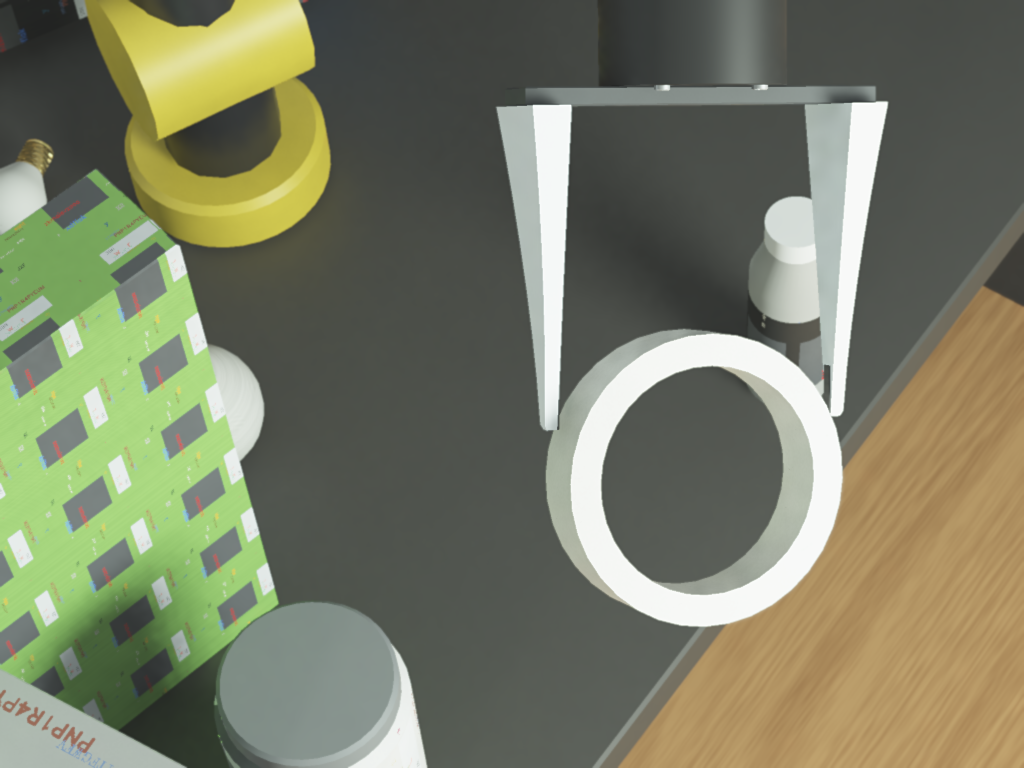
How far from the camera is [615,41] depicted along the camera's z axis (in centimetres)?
80.2

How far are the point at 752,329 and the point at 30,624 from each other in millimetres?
384

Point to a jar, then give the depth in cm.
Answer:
[315,693], 103.6 cm

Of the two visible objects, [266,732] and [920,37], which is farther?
[920,37]

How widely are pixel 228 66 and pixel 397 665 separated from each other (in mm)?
360

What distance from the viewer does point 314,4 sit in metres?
1.444

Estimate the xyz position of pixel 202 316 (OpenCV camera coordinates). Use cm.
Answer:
(-16.4, -3.6, 132.7)

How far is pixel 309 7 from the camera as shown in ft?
4.735

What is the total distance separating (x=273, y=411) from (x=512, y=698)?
0.207m

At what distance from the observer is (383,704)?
103.1 cm

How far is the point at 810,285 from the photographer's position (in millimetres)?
1194

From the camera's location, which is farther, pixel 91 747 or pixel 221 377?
pixel 221 377

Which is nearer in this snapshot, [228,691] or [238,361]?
[228,691]

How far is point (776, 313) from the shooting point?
1208 mm

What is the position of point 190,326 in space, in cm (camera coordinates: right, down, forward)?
(-13.1, -2.3, 102.4)

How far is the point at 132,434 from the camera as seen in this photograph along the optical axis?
1.044 meters

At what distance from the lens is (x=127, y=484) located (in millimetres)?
1065

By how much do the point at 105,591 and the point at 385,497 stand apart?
19.4 centimetres

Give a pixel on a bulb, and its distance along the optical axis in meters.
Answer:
[23,184], 1.338 meters
